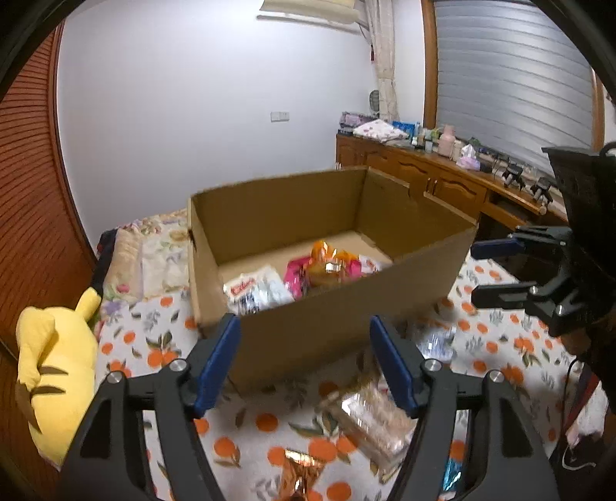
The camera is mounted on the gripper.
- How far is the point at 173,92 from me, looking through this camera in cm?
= 125.3
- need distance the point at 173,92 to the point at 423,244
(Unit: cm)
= 193.3
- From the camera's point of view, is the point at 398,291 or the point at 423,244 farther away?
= point at 423,244
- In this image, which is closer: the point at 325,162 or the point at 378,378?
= point at 378,378
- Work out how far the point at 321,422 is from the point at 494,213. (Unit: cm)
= 137.0
